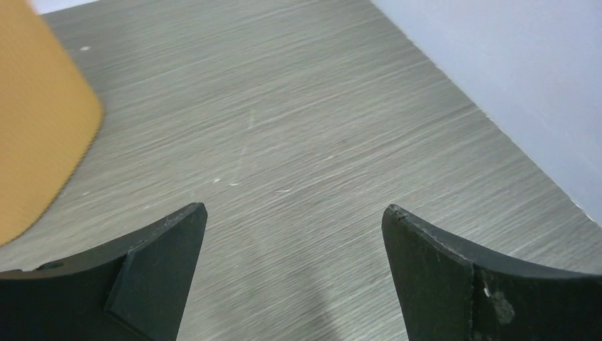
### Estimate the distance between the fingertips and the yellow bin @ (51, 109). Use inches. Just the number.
9.9

